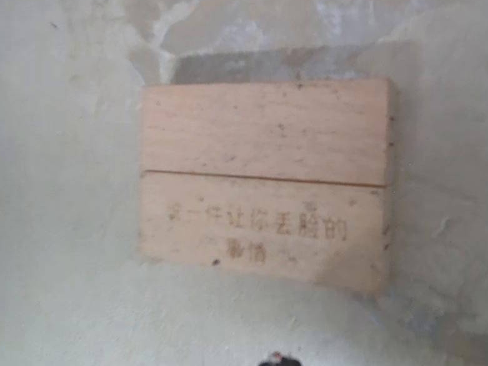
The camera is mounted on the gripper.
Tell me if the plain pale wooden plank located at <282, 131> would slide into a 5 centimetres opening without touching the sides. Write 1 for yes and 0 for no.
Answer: 1
